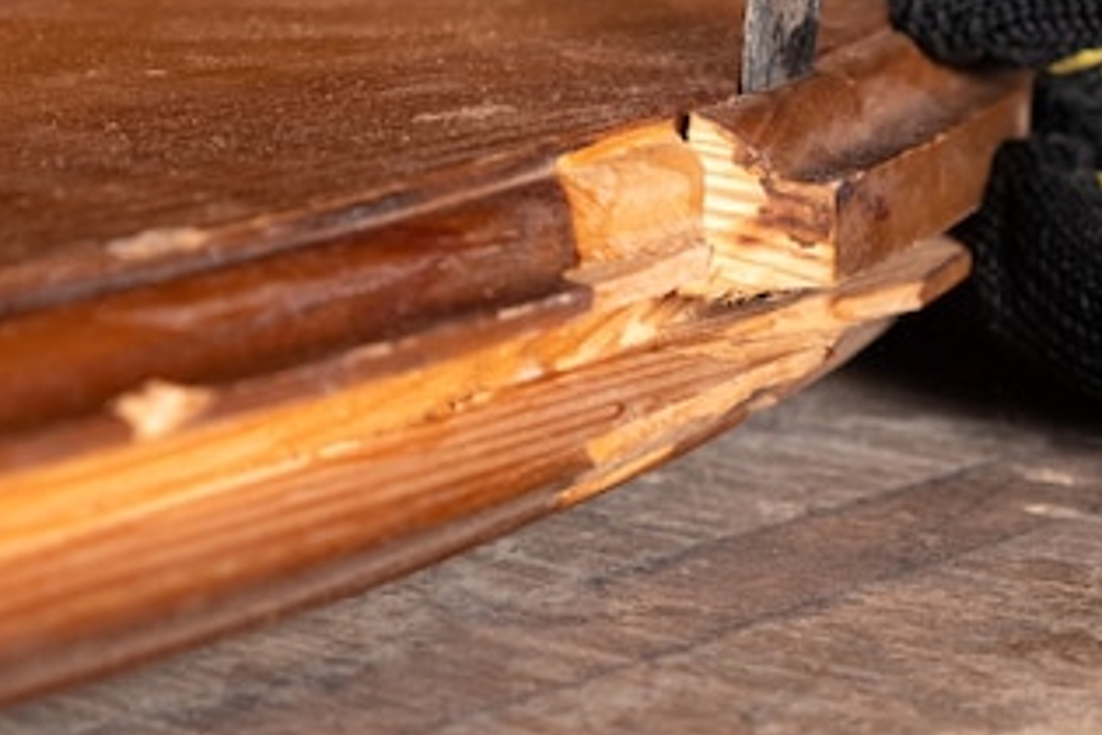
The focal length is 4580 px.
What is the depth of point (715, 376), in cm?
57.7
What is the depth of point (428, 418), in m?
0.536
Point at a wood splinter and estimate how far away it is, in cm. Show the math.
Position in the image: (848, 166)
Edge pixels: (708, 229), (1026, 82)
Apparent span = √((1026 − 708)² + (229 − 82)²) = 350 px
True span ≈ 4.5 cm
Depth = focal length × true span / apparent span = 4580 × 4.5 / 350 = 58.9 cm
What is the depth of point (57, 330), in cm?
50.2
